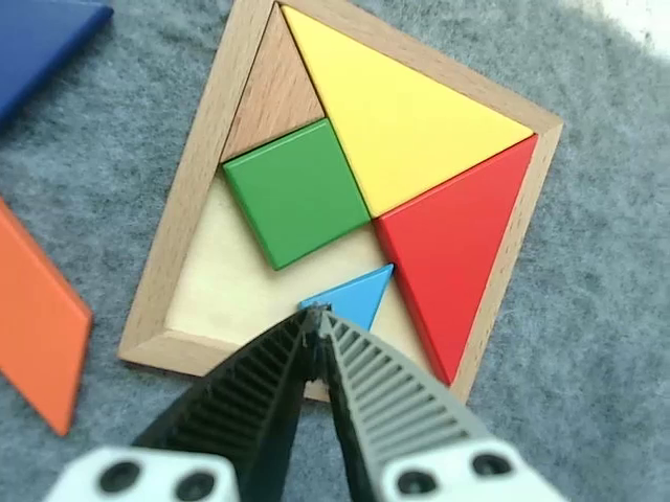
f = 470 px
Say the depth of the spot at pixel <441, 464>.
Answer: About 7.4 centimetres
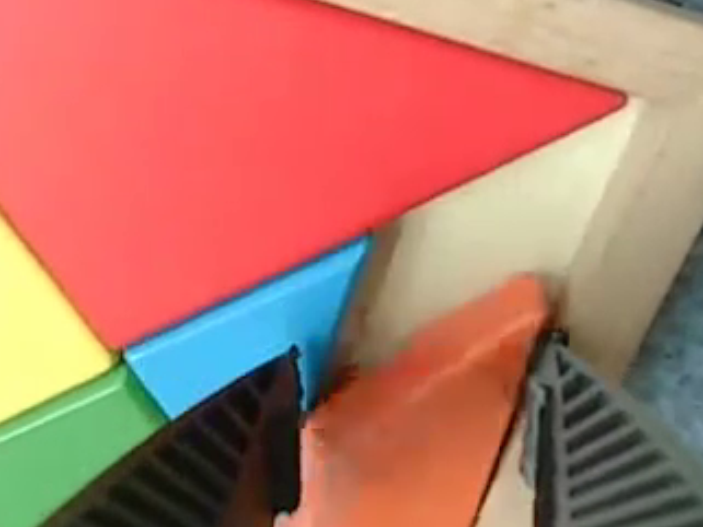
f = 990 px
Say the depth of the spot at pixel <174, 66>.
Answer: About 10.8 centimetres
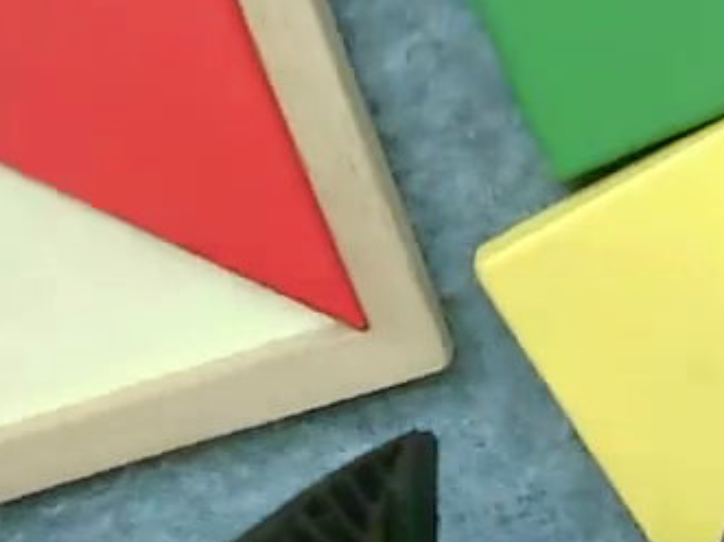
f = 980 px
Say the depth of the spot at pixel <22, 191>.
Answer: About 15.6 centimetres
